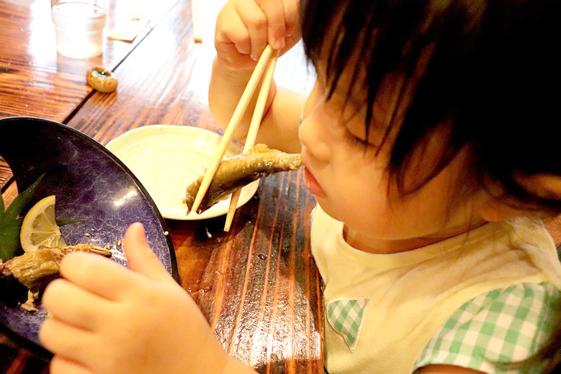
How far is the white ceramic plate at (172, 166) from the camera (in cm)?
52.7
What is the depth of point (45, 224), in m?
0.412
